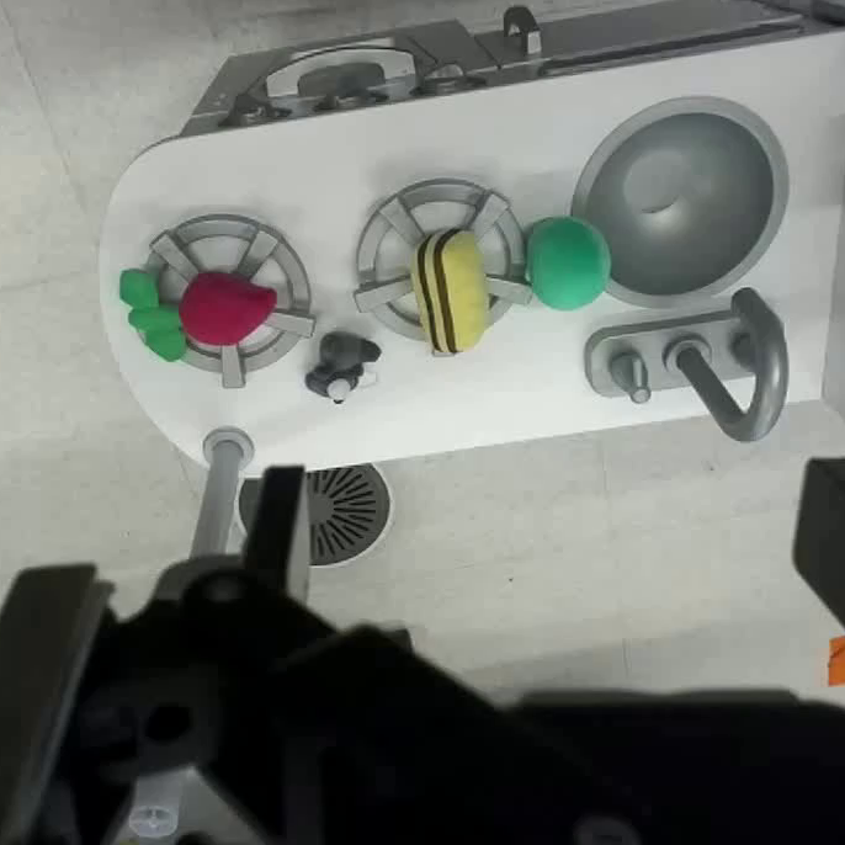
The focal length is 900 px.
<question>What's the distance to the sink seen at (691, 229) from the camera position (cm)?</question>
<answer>Close to 70.0 centimeters.</answer>
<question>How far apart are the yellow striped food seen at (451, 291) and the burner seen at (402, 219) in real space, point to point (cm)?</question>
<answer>The distance is about 6.8 centimeters.</answer>
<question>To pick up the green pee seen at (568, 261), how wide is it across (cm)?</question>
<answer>That'd be about 6.1 centimeters.</answer>
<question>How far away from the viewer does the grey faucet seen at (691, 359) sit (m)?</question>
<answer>I'd say 0.715 meters.</answer>
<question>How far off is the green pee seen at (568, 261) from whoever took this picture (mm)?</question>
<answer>It's roughly 657 millimeters from the lens.</answer>
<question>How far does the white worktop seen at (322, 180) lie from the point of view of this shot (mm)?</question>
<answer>Somewhere near 671 millimeters.</answer>
